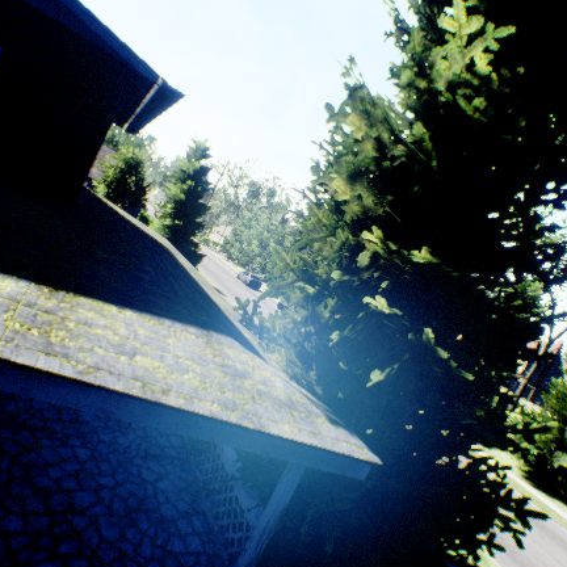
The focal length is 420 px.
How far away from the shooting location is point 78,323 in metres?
4.93

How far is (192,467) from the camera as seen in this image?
920cm

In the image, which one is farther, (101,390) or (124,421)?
(124,421)

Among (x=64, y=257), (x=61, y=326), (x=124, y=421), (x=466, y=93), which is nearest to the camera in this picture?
(x=61, y=326)

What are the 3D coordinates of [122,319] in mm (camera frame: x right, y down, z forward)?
(-2183, 481, 5588)

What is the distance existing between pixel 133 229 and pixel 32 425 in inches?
296

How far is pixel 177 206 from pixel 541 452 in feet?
87.4

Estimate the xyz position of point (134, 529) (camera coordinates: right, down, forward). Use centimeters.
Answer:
(-241, 395, 677)

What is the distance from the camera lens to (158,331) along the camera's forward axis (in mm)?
5852

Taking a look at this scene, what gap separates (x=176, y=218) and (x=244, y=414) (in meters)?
26.2

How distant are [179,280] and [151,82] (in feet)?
13.6

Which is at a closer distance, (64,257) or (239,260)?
(64,257)

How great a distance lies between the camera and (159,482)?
819 cm

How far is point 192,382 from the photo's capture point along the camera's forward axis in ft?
17.1

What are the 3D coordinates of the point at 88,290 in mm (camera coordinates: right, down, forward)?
(-2730, 94, 5737)

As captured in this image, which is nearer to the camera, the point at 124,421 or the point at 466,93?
the point at 466,93

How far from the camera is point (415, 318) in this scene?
8.08 metres

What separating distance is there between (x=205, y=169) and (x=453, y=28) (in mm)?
25380

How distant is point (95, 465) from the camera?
7705 millimetres

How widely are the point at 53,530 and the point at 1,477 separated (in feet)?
4.12

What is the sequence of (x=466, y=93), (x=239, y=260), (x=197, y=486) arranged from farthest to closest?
(x=239, y=260) > (x=197, y=486) > (x=466, y=93)

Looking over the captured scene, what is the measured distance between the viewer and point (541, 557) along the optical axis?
14.6 m

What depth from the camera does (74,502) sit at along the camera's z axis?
666 cm
